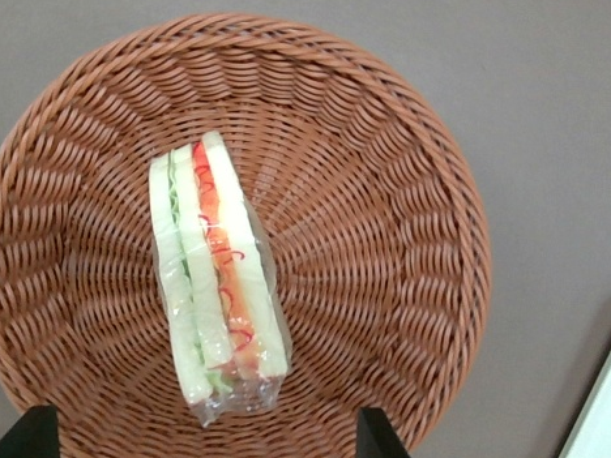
Question: Is the sandwich at <217, 275> aligned with the gripper to within 10 mm, going by the line the gripper points along? Yes or no?
Answer: No.

Question: Direction check: does moving the basket at <381, 260> to the sandwich at <217, 275> mean going left or right in the image?
Answer: Left.

